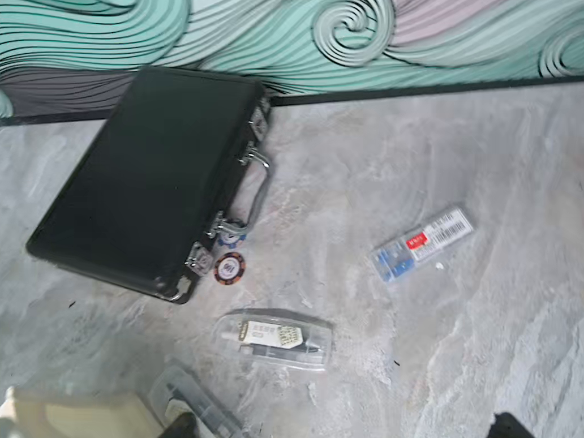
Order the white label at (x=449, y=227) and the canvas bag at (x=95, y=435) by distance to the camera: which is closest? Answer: canvas bag
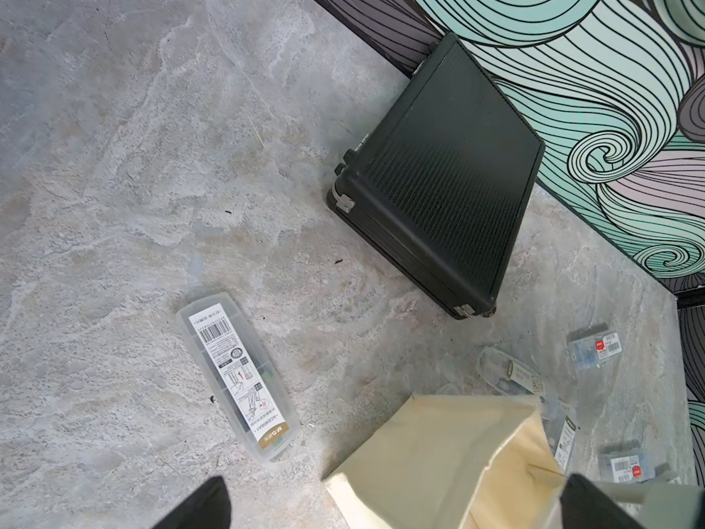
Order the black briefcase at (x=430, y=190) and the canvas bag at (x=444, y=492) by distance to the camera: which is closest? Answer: canvas bag
